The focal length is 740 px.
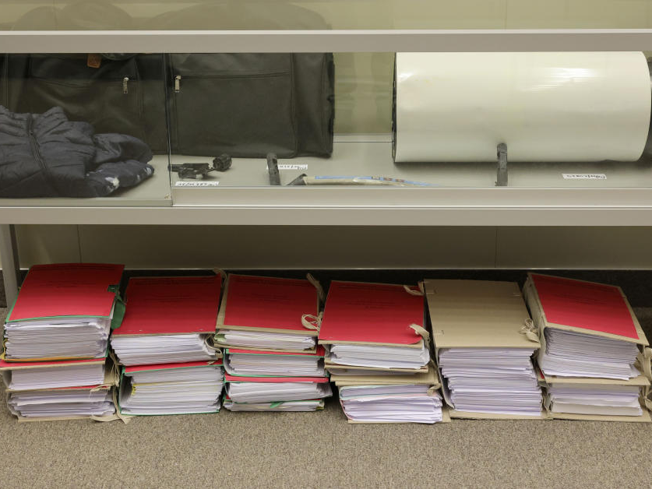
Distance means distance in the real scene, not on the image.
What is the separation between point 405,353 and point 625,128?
0.82 m

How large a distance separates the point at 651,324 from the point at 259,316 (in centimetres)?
140

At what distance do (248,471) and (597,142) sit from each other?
1225 mm

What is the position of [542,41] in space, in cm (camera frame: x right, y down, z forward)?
(50, -47, 172)

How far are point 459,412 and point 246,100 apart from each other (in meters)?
1.04

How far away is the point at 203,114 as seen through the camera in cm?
185

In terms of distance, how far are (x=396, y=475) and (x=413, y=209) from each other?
2.21 ft

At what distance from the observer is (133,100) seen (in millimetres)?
1830

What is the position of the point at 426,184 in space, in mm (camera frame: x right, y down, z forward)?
(258, -155, 1904)

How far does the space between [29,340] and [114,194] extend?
0.47 m

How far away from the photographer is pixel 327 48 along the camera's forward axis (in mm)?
1749

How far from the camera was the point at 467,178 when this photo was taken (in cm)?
191

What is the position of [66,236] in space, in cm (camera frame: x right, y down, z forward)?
(-92, -3, 265)

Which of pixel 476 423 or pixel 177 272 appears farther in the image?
pixel 177 272

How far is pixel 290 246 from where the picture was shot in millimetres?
2653

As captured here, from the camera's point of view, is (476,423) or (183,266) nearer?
(476,423)

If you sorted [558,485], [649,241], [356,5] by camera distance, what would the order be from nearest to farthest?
1. [558,485]
2. [356,5]
3. [649,241]

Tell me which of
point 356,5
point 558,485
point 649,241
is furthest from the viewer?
point 649,241

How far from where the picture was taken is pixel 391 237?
8.61 feet

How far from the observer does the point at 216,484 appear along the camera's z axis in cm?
185

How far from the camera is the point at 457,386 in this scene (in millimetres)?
2066

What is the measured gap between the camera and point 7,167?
191 cm

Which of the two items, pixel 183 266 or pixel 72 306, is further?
pixel 183 266
